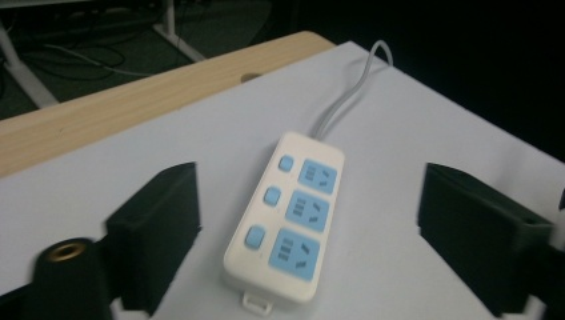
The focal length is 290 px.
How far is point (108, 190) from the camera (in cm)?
25.2
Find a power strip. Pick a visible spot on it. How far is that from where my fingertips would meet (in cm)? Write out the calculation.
Where the fingertips would meet: at (307, 179), depth ≈ 11.4 cm
Power strip: at (287, 220), depth ≈ 23.8 cm
Ahead = object depth - fingertip depth = 23.8 - 11.4 = 12.4 cm
Right of the fingertips ≈ -0.6 cm
Down from the fingertips ≈ 4.2 cm
Total distance = sqrt(ahead^2 + right^2 + down^2) = sqrt(12.4^2 + (-0.6)^2 + 4.2^2) = 13.1 cm
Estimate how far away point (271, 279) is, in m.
0.204
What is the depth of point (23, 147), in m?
0.287
